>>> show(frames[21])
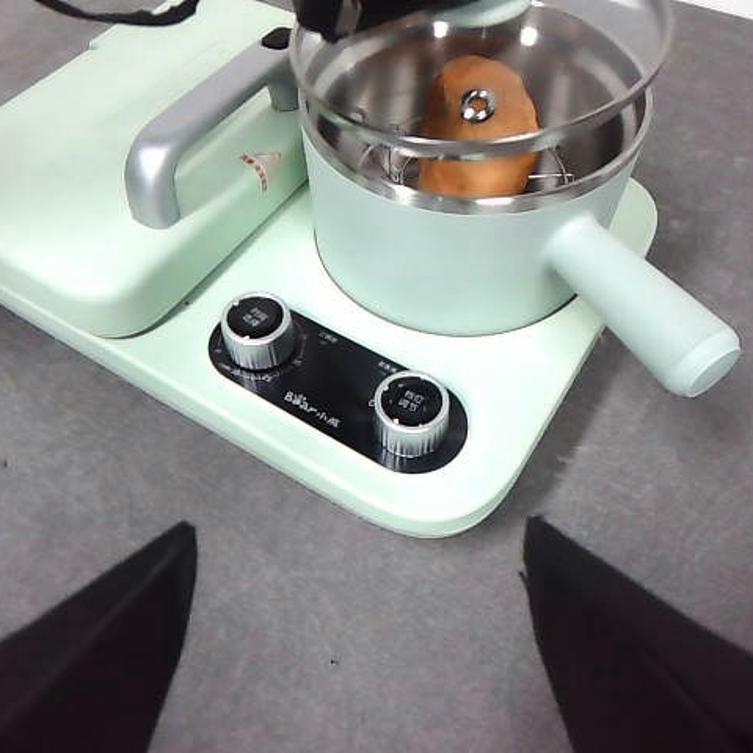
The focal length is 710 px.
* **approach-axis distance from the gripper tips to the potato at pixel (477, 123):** 0.23 metres
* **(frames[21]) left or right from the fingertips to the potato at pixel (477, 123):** right
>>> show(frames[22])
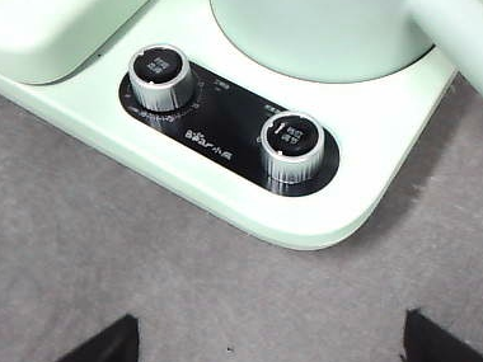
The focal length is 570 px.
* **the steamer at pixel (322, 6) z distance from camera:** 0.28 metres
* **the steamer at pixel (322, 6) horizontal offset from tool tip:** 0.03 metres to the right
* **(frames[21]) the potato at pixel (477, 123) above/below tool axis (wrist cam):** 0.06 metres up
